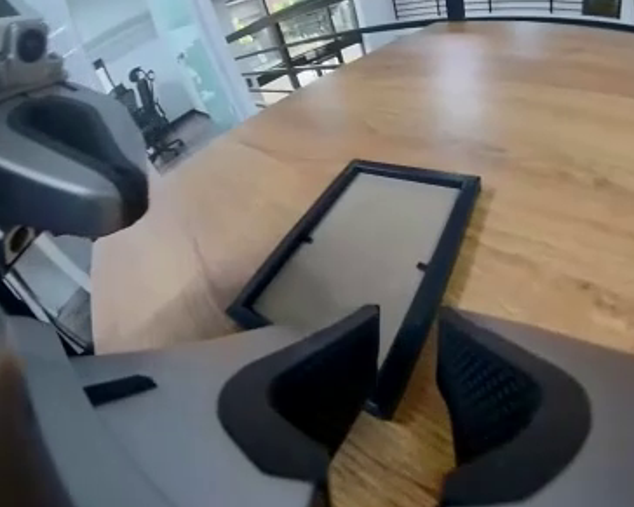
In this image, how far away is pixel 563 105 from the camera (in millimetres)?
160

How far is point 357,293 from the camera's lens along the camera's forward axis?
14.7cm

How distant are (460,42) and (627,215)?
1.692 feet

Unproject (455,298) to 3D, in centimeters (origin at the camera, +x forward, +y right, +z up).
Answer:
(12.8, 7.0, -2.7)

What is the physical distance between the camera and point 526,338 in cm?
6.3

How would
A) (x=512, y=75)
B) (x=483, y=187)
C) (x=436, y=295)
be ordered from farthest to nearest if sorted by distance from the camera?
(x=512, y=75) > (x=483, y=187) > (x=436, y=295)

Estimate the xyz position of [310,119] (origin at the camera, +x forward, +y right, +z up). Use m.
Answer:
(0.343, -0.017, 0.184)

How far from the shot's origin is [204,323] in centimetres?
19.6

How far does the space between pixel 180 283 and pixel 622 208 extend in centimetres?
34.1

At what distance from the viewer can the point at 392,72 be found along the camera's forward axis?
0.364m

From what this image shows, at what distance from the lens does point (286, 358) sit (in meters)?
0.081

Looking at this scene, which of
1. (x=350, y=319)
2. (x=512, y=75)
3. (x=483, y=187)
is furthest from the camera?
(x=512, y=75)

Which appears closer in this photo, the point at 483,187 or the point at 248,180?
the point at 483,187

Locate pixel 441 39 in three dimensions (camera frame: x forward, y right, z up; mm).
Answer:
(421, 259, 487)

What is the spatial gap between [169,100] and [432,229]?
4780 millimetres

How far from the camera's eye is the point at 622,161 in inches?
4.08

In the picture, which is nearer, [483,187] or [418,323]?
[418,323]

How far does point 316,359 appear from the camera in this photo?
85 millimetres

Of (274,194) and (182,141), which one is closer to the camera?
(274,194)

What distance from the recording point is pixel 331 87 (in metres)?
0.406

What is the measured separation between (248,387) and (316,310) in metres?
0.087

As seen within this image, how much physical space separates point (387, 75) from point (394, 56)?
127 millimetres

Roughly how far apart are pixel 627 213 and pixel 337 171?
238 mm
